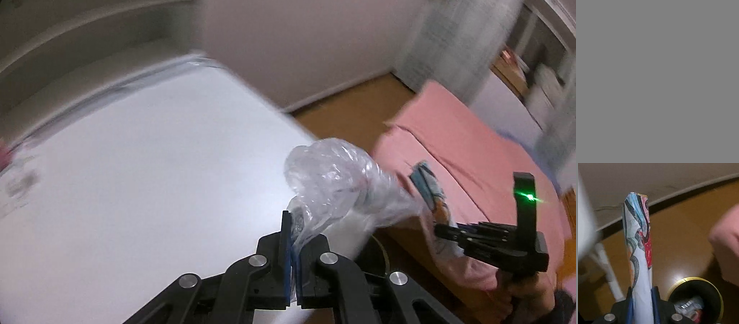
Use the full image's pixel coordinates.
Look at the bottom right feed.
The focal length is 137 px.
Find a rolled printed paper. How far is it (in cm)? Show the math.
Location: (640, 246)
Edges: (630, 276), (652, 275)
Size in pixels = √((652 − 630)² + (276 − 275)²) = 22 px
True size ≈ 1.7 cm
Distance = focal length × true size ÷ size in pixels = 137 × 1.7 ÷ 22 = 10.6 cm
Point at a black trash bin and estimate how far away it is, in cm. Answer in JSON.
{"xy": [689, 280], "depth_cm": 52.1}
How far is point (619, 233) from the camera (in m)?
0.982
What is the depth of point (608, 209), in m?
0.815
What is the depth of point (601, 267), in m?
0.711
